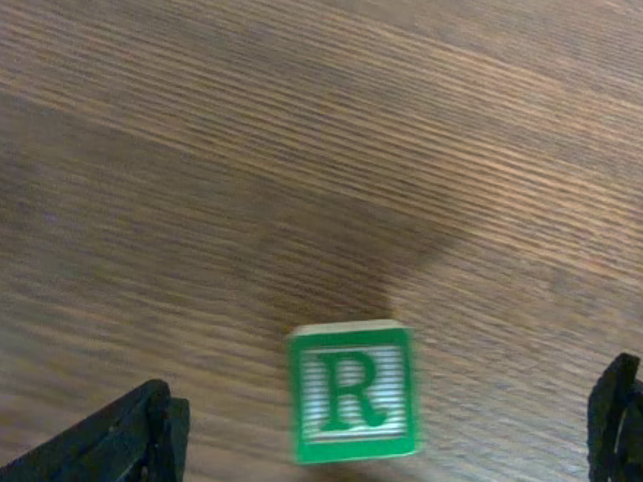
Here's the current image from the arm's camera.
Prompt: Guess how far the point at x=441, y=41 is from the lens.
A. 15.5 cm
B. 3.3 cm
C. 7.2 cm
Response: A

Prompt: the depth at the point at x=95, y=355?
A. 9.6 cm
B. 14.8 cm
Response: B

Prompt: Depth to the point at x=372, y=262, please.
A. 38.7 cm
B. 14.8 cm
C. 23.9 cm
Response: B

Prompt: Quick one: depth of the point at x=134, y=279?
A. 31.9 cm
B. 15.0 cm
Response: B

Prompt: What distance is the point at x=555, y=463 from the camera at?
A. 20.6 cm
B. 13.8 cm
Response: B

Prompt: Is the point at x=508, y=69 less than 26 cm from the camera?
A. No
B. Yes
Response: B

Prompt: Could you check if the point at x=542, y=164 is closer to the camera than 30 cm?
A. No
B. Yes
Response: B

